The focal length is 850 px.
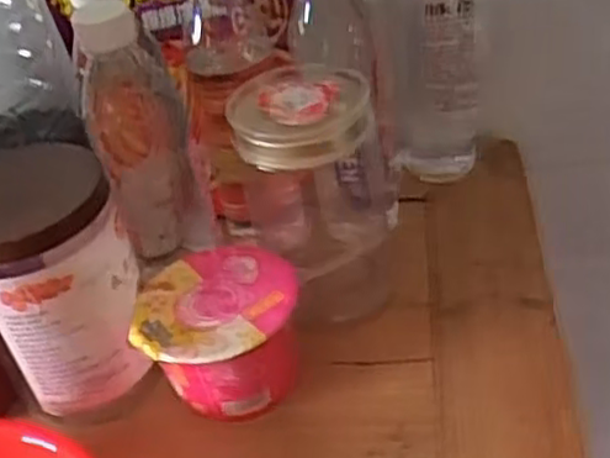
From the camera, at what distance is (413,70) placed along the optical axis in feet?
2.118

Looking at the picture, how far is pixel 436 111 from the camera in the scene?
0.673 m

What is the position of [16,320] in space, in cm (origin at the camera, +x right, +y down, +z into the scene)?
(-15.9, 5.1, 48.2)

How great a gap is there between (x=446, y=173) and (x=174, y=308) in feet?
0.898

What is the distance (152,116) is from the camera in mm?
522

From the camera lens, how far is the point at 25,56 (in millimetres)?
683

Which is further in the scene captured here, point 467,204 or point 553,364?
point 467,204

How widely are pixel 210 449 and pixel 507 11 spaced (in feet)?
1.321

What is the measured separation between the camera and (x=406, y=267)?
0.594 meters

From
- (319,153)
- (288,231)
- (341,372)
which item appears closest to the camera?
(319,153)

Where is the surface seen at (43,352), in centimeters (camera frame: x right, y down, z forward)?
(-14.9, 7.1, 49.7)

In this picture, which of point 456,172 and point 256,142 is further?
point 456,172

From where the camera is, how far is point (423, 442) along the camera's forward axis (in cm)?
48.9

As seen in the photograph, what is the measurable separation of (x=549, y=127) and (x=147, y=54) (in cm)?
36.9

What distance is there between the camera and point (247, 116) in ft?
1.651

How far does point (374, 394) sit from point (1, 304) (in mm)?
221

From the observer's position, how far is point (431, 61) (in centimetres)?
64.4

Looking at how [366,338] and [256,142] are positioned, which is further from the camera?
[366,338]

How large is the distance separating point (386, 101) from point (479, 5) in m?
0.101

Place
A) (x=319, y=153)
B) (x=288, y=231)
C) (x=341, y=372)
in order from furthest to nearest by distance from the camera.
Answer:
(x=288, y=231) > (x=341, y=372) > (x=319, y=153)

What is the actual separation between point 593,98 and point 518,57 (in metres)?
0.086

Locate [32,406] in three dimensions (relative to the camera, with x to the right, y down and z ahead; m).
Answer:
(-0.169, 0.111, 0.540)

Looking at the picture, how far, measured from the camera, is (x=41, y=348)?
1.625 feet
